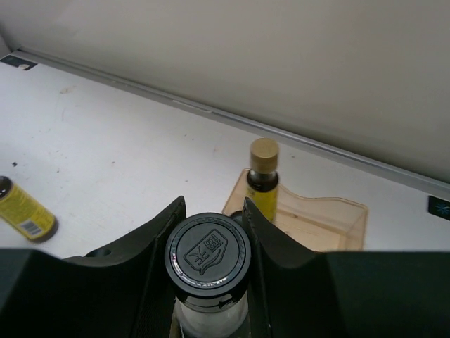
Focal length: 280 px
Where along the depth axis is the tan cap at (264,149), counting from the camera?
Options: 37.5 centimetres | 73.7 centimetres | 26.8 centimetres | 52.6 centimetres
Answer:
26.8 centimetres
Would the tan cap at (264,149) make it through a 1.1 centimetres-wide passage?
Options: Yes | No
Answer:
No
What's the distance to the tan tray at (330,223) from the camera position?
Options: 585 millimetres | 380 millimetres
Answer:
380 millimetres
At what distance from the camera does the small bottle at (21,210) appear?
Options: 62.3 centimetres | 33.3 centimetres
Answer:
33.3 centimetres
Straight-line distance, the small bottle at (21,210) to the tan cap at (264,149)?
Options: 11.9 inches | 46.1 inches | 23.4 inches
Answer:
11.9 inches
